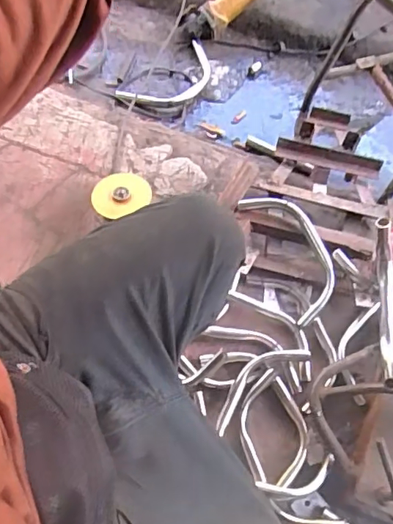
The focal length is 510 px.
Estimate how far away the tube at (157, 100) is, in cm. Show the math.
Endpoints: (121, 101), (204, 49)
Actual size ~ 23.1 cm
Size in the image = sqrt((204 - 121)**2 + (101 - 49)**2) = 98 px
Distance = focal length * actual size / size in the image = 510 * 23.1 / 98 = 120.2 cm
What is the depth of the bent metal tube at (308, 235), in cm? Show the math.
Endpoints: (245, 197), (311, 325)
Actual size ~ 23.0 cm
Size in the image = sqrt((311 - 245)**2 + (325 - 197)**2) = 144 px
Distance = focal length * actual size / size in the image = 510 * 23.0 / 144 = 81.5 cm
